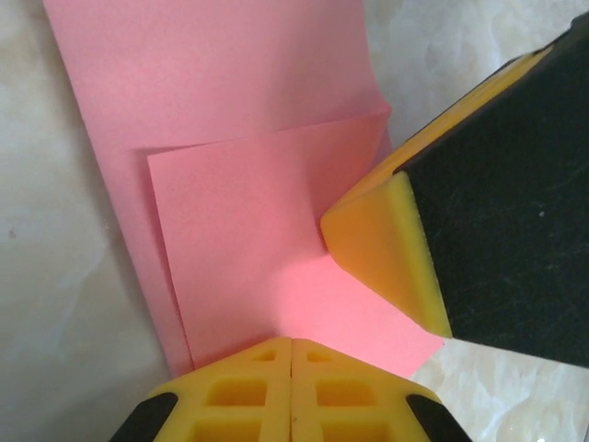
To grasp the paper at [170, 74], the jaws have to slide left.
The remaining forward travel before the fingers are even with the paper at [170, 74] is 18 millimetres.
